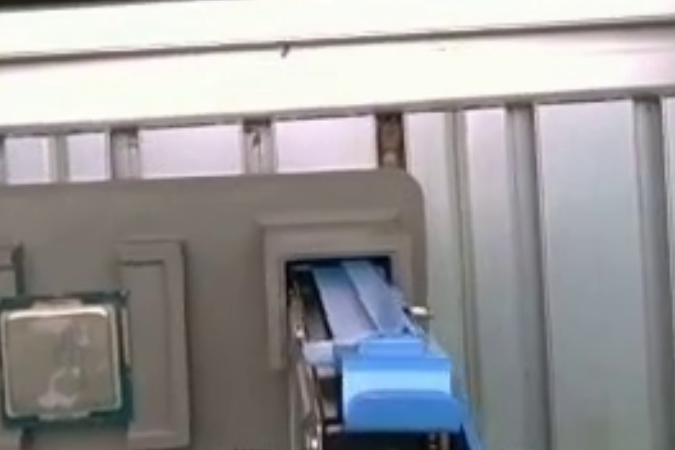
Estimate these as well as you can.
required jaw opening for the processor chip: 35 mm.
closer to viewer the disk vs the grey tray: The disk.
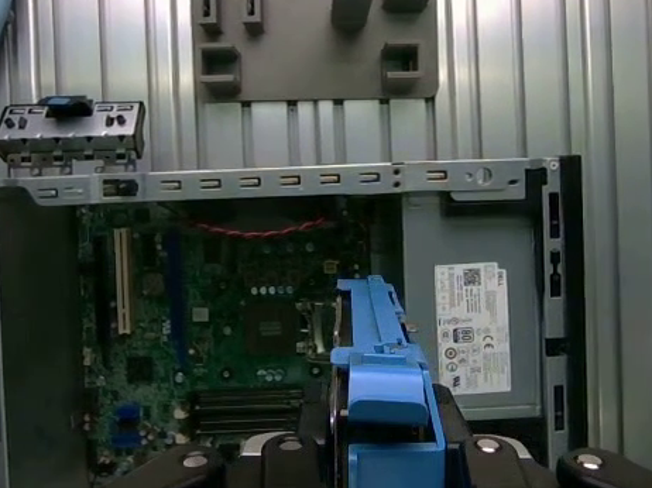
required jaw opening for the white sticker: 42 mm.
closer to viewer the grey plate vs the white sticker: The white sticker.
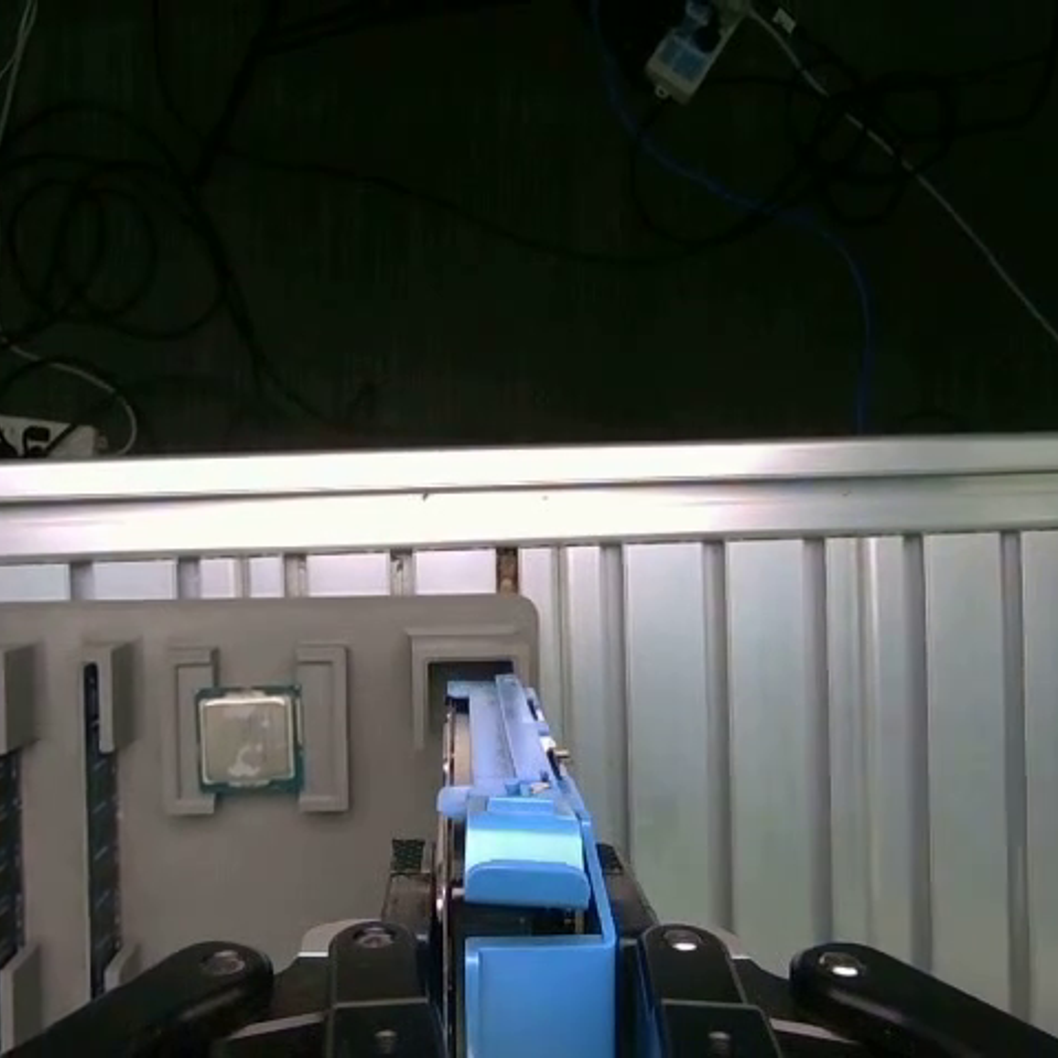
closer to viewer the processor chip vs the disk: The disk.
